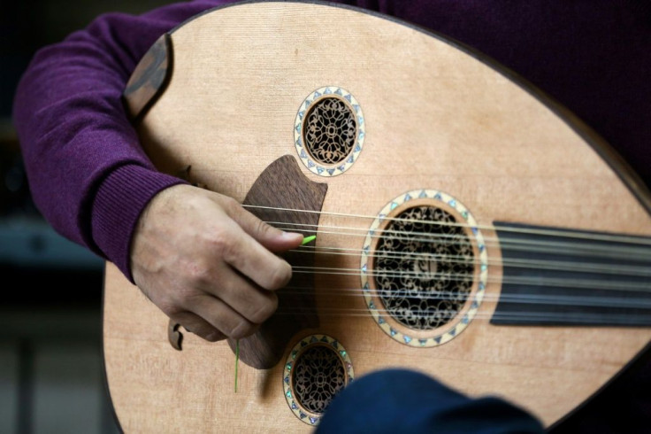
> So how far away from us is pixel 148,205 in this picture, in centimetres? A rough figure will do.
85 centimetres
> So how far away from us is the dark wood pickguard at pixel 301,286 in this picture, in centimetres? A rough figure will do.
87 centimetres
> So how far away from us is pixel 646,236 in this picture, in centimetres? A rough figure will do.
73 centimetres
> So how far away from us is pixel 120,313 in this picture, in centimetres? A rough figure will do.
97 centimetres
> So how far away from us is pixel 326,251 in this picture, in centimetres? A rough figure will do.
85 centimetres
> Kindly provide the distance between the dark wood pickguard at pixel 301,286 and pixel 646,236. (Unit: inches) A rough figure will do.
10 inches
